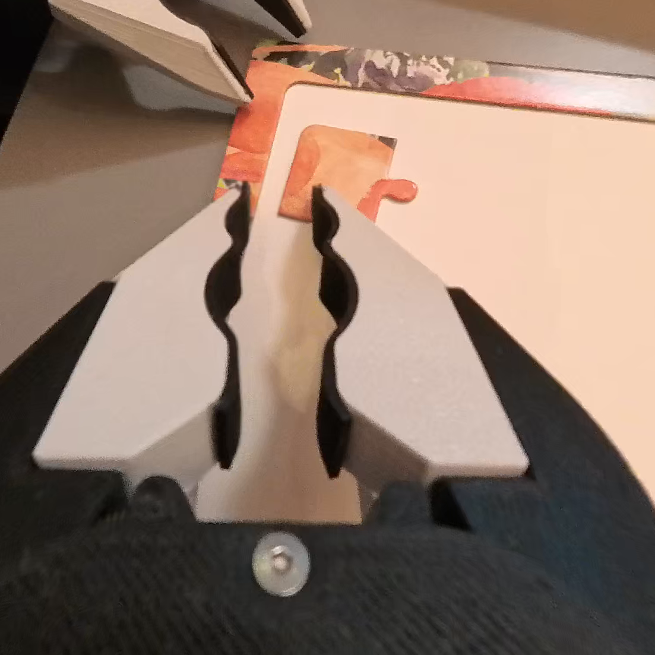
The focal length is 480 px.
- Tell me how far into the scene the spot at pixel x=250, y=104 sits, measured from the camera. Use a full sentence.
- The distance from the camera to the spot at pixel x=250, y=104 is 15.8 cm.
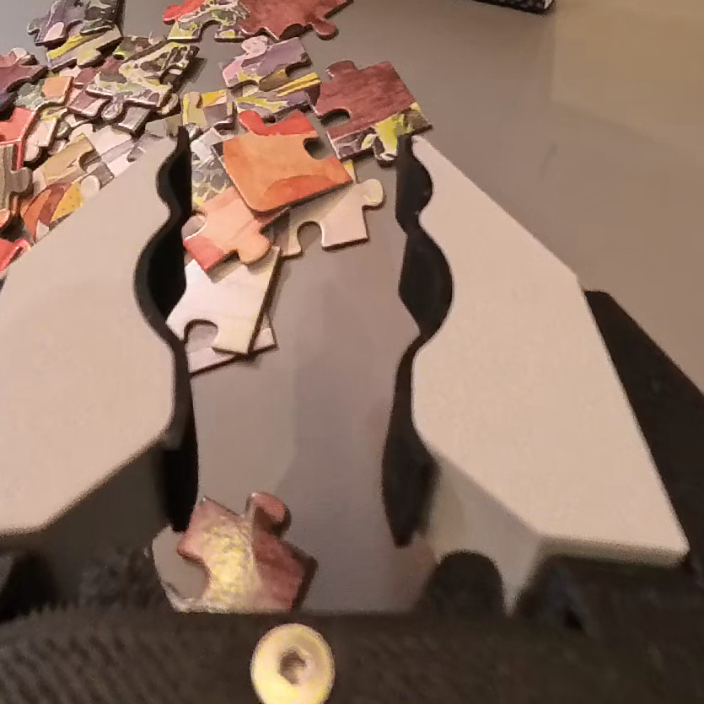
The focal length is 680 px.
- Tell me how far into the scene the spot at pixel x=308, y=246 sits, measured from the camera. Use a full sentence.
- The distance from the camera to the spot at pixel x=308, y=246 is 20.0 cm.
